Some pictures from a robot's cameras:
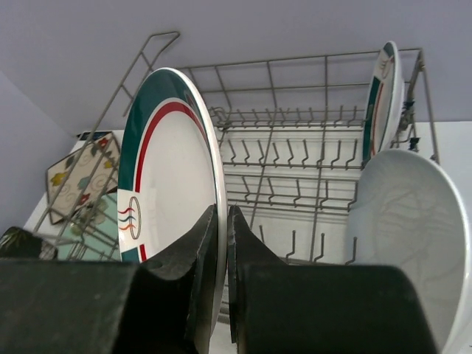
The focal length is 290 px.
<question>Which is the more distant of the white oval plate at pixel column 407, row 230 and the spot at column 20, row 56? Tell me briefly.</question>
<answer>The spot at column 20, row 56, I'd say.</answer>
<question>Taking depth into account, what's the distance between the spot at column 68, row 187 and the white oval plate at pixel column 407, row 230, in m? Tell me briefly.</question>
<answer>Somewhere around 0.750 metres.</answer>
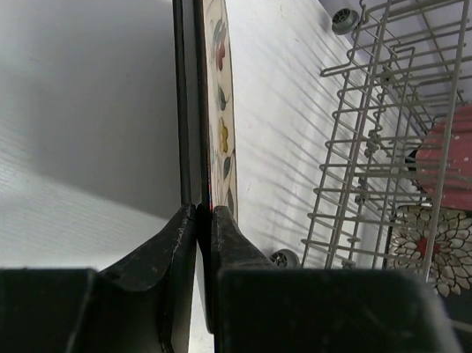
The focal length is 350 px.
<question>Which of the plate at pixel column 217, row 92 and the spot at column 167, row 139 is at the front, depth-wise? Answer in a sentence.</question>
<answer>That's the plate at pixel column 217, row 92.</answer>
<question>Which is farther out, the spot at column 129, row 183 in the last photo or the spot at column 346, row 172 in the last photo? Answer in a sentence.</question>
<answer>The spot at column 346, row 172 in the last photo is the farther one.</answer>
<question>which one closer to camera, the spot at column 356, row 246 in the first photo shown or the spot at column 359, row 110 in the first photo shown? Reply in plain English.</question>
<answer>The spot at column 356, row 246 in the first photo shown, it seems.</answer>
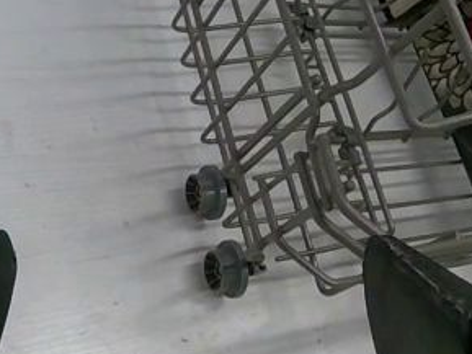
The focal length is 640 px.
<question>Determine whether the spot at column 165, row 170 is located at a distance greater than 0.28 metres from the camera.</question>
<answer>Yes.</answer>
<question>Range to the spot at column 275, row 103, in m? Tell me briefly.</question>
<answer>0.492 metres, roughly.</answer>
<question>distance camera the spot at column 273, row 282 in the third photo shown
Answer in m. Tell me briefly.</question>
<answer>Approximately 0.432 metres.</answer>
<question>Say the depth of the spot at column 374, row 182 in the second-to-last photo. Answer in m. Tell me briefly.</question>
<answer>Maybe 0.543 metres.</answer>
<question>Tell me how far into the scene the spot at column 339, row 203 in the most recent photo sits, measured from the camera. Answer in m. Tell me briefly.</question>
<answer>About 0.284 metres.</answer>
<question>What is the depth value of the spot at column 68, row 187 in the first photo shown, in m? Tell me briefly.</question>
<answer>0.734 metres from the camera.</answer>
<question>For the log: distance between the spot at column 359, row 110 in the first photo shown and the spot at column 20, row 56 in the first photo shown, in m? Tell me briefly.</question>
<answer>Approximately 0.765 metres.</answer>
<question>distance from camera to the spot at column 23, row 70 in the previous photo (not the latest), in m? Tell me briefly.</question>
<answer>Somewhere near 0.216 metres.</answer>
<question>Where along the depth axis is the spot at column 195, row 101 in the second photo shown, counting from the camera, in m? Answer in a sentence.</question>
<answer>The spot at column 195, row 101 in the second photo shown sits about 0.142 metres away.</answer>
